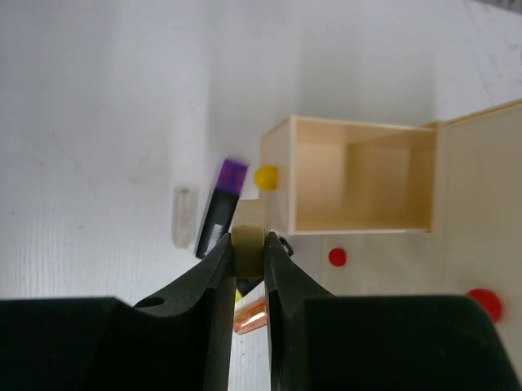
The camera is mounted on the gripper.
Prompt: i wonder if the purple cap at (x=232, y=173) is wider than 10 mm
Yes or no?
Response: Yes.

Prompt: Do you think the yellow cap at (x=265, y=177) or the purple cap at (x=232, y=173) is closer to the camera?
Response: The yellow cap is nearer.

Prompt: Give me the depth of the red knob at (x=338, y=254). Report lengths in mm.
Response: Approximately 326 mm.

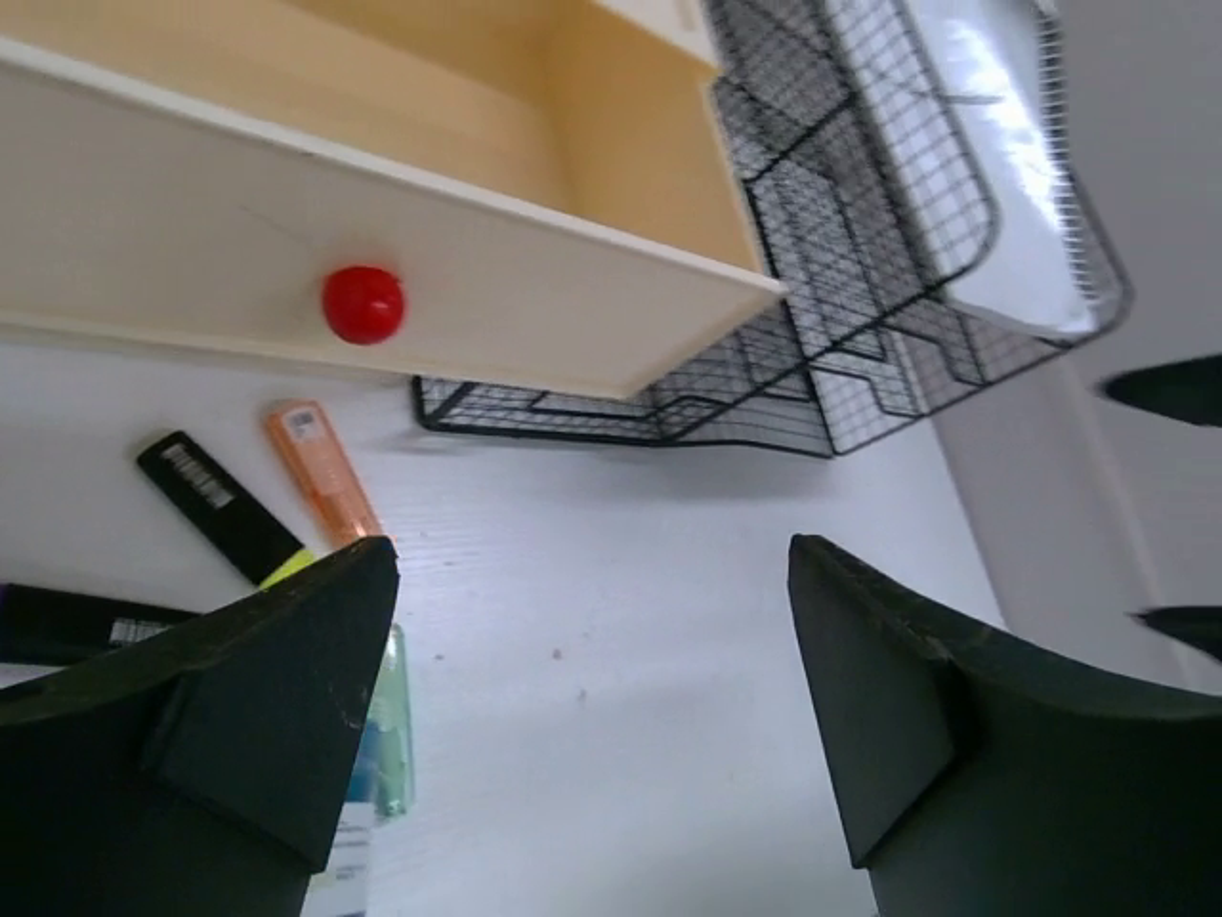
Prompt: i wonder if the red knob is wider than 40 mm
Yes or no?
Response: No.

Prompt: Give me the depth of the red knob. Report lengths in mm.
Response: Approximately 167 mm.

